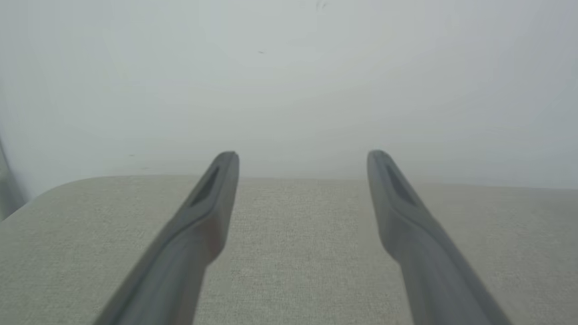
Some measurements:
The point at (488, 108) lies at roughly 64 centimetres from the camera.
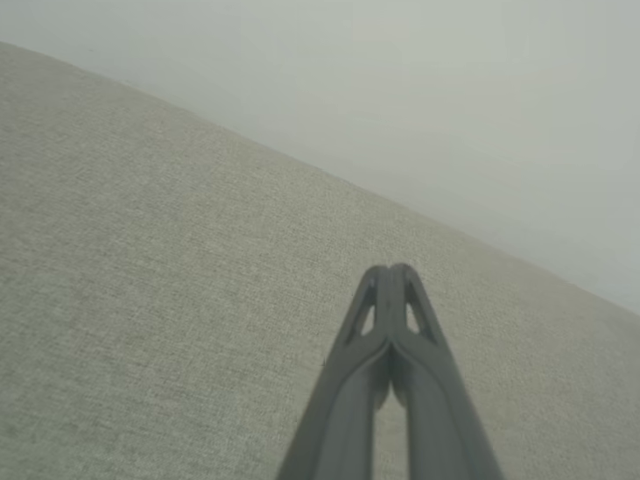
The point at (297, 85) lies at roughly 61 centimetres from the camera.
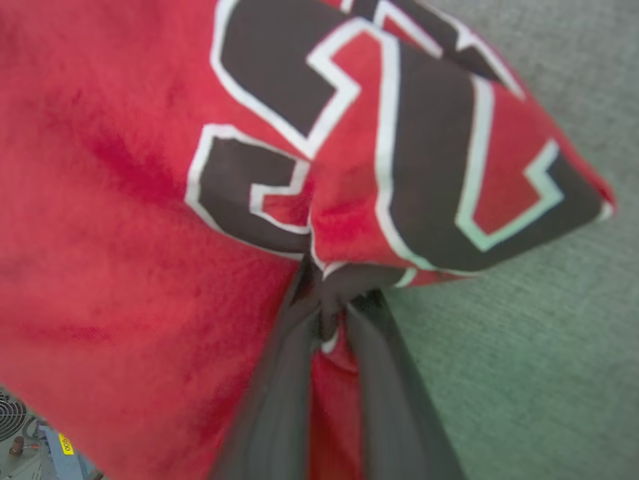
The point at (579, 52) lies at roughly 6 centimetres from the camera.
